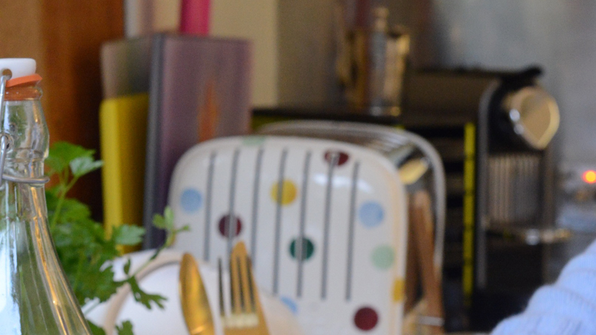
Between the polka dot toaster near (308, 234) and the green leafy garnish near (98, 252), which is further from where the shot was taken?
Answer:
polka dot toaster
